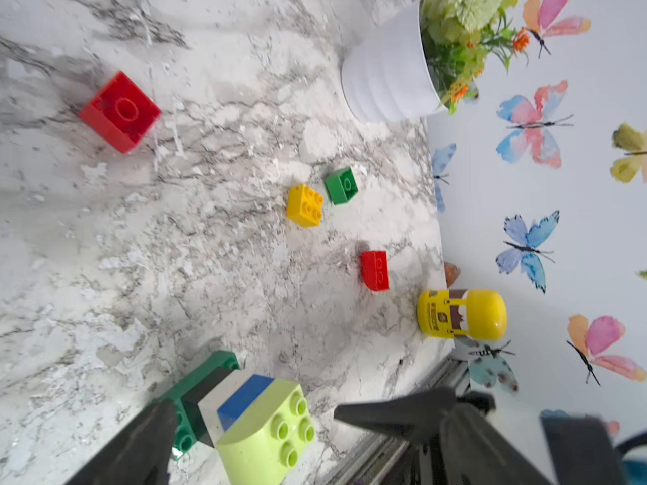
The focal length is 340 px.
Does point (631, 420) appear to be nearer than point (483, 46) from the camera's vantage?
No

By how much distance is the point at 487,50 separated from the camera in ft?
1.239

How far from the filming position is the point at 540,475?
6.7 cm

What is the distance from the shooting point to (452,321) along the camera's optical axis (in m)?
0.538

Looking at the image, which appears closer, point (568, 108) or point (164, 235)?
point (164, 235)

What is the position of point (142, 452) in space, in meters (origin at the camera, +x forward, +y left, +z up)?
(0.080, 0.043, -0.046)

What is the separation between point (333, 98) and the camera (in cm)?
42.8

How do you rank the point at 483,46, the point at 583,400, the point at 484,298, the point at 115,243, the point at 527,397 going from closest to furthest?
the point at 115,243
the point at 483,46
the point at 484,298
the point at 583,400
the point at 527,397

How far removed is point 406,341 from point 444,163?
15.96 inches

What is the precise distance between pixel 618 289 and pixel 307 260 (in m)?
0.577

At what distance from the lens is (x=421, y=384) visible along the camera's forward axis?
562mm

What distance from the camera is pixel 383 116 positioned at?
44.5 centimetres

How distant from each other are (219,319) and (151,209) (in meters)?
0.094

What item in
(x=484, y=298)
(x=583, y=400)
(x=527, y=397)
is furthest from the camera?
(x=527, y=397)

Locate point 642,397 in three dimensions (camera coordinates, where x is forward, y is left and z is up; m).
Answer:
(0.608, -0.532, -0.240)

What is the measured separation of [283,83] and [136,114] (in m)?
0.187

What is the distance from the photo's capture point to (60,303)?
183mm

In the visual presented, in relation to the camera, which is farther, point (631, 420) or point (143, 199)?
point (631, 420)

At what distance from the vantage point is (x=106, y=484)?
67mm

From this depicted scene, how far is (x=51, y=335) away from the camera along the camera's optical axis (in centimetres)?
17.9

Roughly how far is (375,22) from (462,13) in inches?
9.72

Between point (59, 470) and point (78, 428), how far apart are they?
0.019 metres

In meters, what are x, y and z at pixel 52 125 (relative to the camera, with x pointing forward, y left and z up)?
(0.185, 0.157, 0.064)
